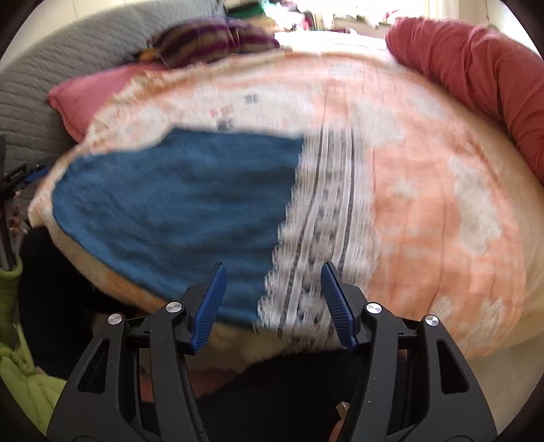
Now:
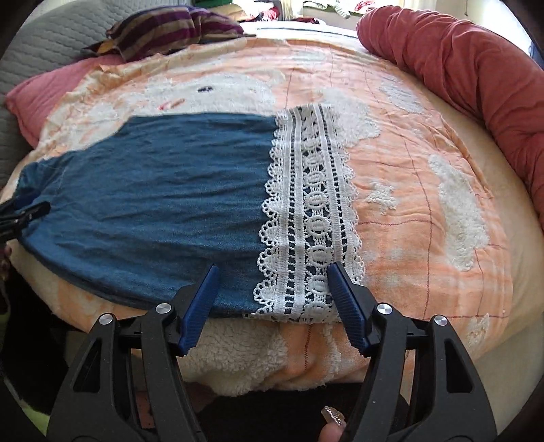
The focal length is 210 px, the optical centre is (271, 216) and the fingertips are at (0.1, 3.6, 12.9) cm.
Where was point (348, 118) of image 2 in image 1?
[377, 124]
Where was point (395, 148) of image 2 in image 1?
[417, 150]
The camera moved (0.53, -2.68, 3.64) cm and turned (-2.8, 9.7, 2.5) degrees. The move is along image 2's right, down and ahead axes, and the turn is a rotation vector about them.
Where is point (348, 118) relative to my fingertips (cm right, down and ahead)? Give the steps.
Match in image 1: (377, 124)
Lens distortion: too large to triangulate
Estimated depth ≈ 24.3 cm
Right of the camera ≈ 10.2 cm
Down from the camera ≈ -13.0 cm
Offset = (right, down, depth) - fingertips = (10.2, -13.0, 24.3) - (0.1, 3.6, 12.9) = (10.1, -16.6, 11.4) cm
Would the fingertips close on that exact spot? no
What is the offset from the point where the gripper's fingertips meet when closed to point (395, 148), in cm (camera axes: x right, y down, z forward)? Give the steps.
Match in image 1: (417, 150)
Lens distortion: too large to triangulate
Estimated depth ≈ 20.5 cm
Right of the camera ≈ 14.5 cm
Down from the camera ≈ -7.9 cm
Offset = (right, down, depth) - fingertips = (14.5, -7.9, 20.5) - (0.1, 3.6, 12.9) = (14.4, -11.5, 7.6) cm
Would the fingertips close on that exact spot? no
